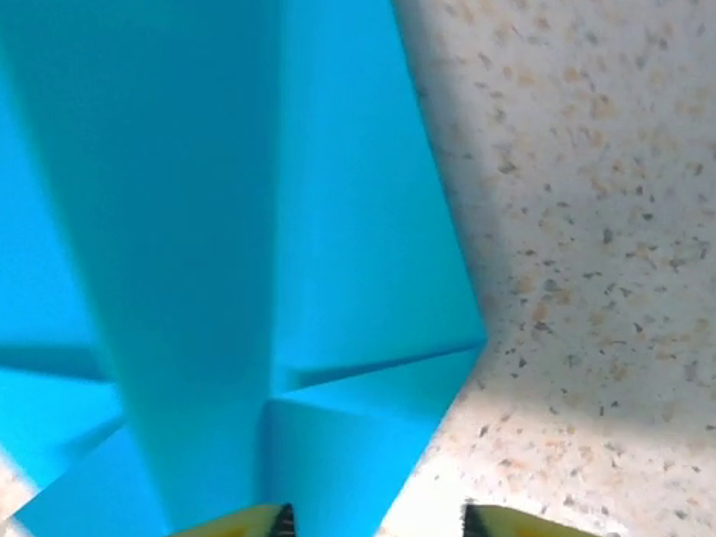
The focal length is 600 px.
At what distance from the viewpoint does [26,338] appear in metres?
0.14

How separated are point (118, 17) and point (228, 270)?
54mm

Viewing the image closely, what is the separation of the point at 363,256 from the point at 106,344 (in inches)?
2.33

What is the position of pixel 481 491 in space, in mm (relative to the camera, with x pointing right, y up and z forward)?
(30, -54, 140)

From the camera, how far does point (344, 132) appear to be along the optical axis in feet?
0.47

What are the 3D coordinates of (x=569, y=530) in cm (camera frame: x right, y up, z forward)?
(2.8, -3.5, 7.7)

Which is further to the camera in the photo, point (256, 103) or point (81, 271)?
point (256, 103)

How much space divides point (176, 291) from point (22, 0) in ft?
0.19

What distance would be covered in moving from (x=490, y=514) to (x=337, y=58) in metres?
0.10

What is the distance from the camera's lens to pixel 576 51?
13.0 cm

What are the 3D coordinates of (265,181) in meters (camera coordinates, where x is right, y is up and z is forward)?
(-0.022, 0.020, 0.143)

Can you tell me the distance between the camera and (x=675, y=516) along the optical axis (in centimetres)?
12.8

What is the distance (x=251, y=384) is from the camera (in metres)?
0.14

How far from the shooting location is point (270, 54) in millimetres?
143

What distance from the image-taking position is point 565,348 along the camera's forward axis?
0.437ft

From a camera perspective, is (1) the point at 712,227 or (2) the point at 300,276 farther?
(2) the point at 300,276

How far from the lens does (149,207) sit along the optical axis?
0.12 metres

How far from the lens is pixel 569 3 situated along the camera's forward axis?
0.13 metres

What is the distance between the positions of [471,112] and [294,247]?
52 millimetres

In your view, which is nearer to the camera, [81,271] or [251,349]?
[81,271]

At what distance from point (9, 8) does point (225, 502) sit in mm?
107
